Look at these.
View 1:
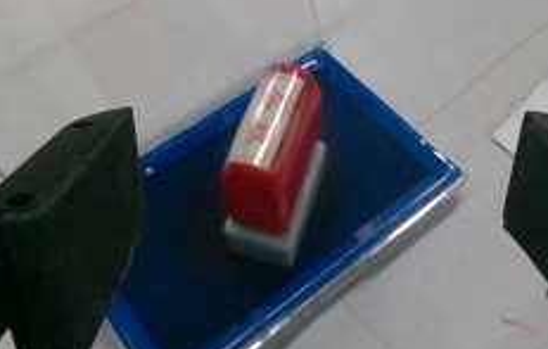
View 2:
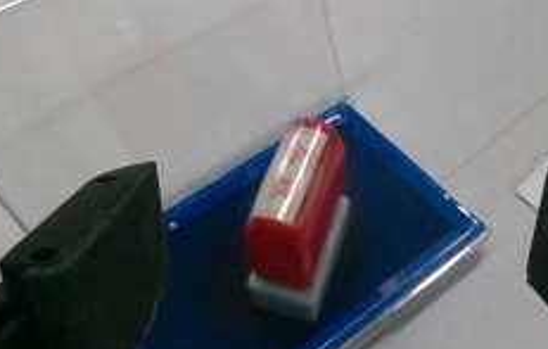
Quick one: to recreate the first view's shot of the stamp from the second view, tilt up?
no
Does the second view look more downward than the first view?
no
